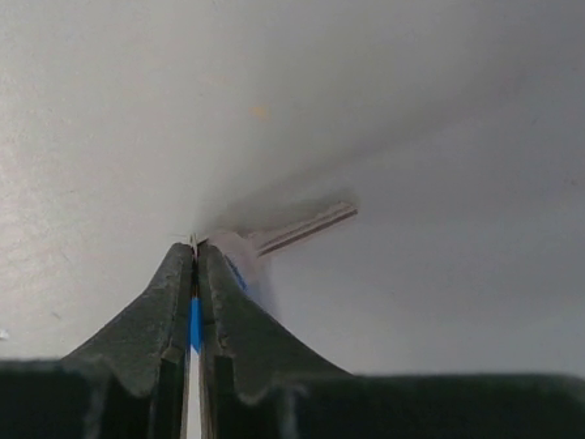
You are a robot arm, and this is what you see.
For the spot at pixel x=174, y=77 and the spot at pixel x=321, y=246, whose distance to the camera is larger?
The spot at pixel x=321, y=246
For the spot at pixel x=362, y=396 and the spot at pixel x=414, y=244, whose distance to the camera is larger?
The spot at pixel x=414, y=244
What is the Euclidean distance between the spot at pixel x=21, y=357 and the spot at pixel x=414, y=244?
5.0 inches
camera to the spot at pixel x=21, y=357 distance pls
6.6 inches
